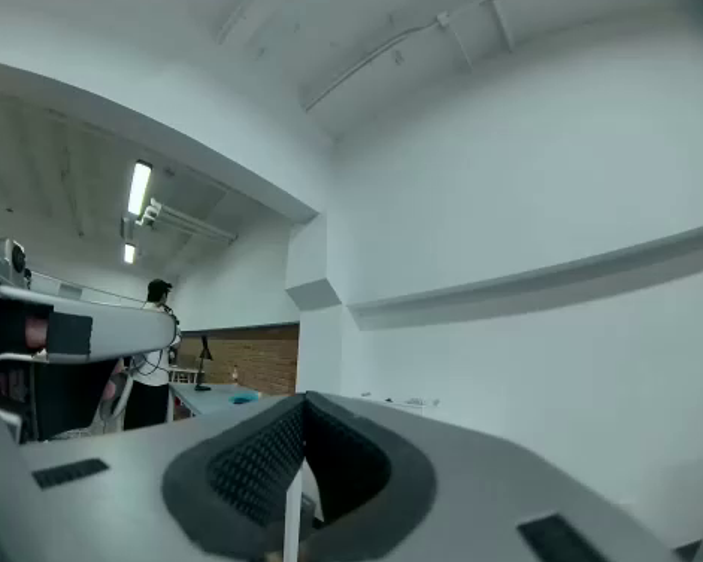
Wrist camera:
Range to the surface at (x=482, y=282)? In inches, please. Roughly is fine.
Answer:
39 in or so.
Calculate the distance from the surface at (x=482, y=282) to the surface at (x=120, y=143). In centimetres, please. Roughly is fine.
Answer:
Somewhere around 335 cm.
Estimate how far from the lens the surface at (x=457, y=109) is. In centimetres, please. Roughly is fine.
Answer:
125 cm from the camera.
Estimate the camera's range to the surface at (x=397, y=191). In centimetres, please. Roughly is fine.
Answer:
About 139 cm from the camera.
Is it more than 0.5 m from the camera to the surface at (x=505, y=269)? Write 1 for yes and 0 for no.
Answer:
1
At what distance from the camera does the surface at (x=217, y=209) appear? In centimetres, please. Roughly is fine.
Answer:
Its depth is about 271 cm.
